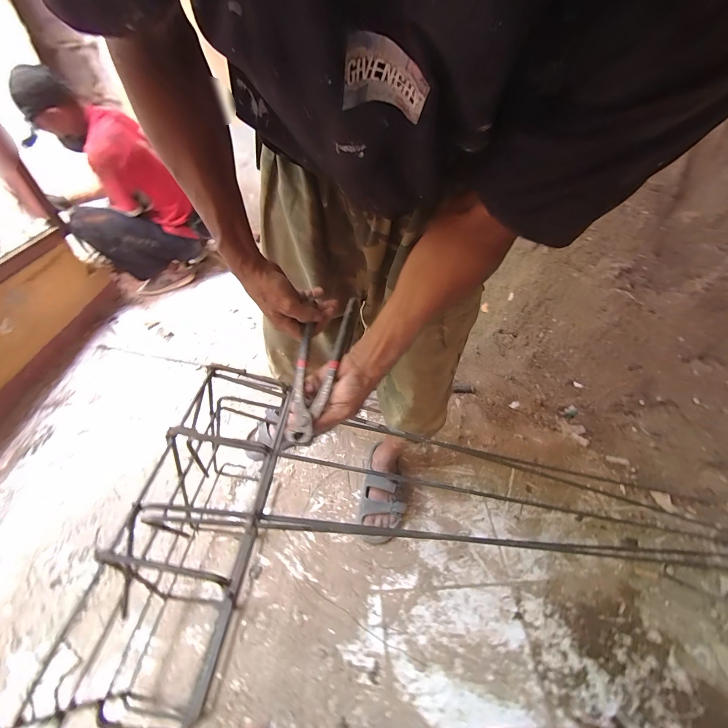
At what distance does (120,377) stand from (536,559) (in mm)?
1512

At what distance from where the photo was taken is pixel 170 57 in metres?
0.287

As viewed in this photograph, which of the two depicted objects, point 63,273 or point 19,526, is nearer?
point 19,526

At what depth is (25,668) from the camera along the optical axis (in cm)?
67.2

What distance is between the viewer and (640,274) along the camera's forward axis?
1.069 metres

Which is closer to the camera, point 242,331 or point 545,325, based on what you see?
point 545,325

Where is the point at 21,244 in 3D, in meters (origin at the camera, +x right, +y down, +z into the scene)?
(-1.304, -0.455, 1.224)

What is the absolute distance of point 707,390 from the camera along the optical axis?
0.983 meters

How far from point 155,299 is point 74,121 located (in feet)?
2.424

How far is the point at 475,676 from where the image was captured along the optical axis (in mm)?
661

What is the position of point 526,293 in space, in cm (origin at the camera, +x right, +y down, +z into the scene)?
(59.0, -25.5, 118.5)

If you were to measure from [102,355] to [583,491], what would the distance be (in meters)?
1.795

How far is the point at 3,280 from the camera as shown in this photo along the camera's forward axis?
3.654 ft

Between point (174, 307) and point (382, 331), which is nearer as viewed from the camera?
point (382, 331)

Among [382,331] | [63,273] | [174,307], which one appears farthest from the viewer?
[174,307]

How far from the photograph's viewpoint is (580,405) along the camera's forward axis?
3.467ft

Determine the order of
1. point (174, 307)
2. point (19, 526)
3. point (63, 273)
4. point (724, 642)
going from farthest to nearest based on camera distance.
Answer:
point (174, 307) → point (63, 273) → point (19, 526) → point (724, 642)

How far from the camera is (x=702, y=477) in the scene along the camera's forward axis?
90.6 centimetres

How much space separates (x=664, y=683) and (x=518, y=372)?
0.788 metres

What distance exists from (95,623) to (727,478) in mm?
1634

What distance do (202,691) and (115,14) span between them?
27.97 inches

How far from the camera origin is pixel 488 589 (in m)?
0.760

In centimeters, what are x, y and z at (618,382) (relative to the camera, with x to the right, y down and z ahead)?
(80.7, 5.7, 104.3)
